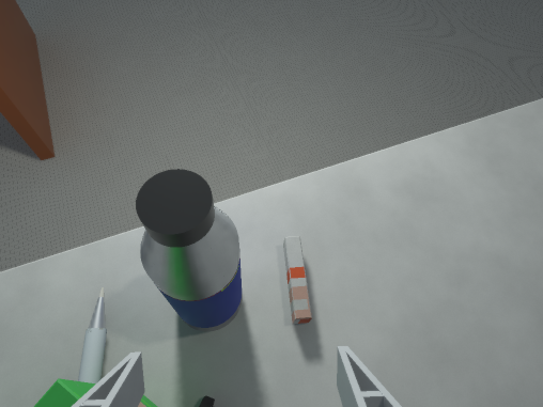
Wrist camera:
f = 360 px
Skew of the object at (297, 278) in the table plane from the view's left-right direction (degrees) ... 85°
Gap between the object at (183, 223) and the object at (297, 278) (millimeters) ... 36 mm
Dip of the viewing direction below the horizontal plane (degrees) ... 61°
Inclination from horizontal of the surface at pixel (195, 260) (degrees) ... 69°
